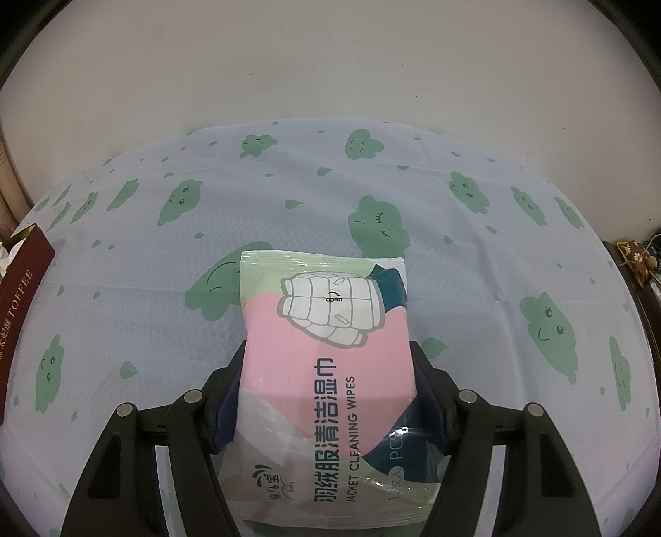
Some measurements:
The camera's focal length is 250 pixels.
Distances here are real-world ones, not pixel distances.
What's the as-the-crow-flies distance from point x=227, y=98 to point x=542, y=343? Tell me briefly.

The distance of point x=227, y=98 from point x=542, y=343 is about 44.9 cm.

Which one is more in the foreground, point x=331, y=185 or point x=334, y=476? Use a full sentence.

Of the two, point x=331, y=185 and point x=334, y=476, the one nearest the camera is point x=334, y=476.

Point x=191, y=170 is how far from point x=527, y=331? Tell me briefly.

Point x=527, y=331 and point x=191, y=170 are 34.7 cm apart.

What's the depth to point x=527, y=331? Tell me briefly.

The camera depth at point x=527, y=331 is 12.3 cm.

Estimate how far from the lens point x=542, y=343 is. Tell me briefly.

Point x=542, y=343 is at a depth of 11.5 cm.

Estimate how far from the lens point x=526, y=306 is. Tell me briefly.

The range from the camera to point x=526, y=306 is 13.5 cm.

Is the separation between point x=227, y=98 and the camera under 10 cm? (yes/no)

no

how far between point x=331, y=185 and point x=526, y=306
Tell me briefly.

The distance separating point x=331, y=185 and point x=526, y=306 is roughly 18.5 cm.

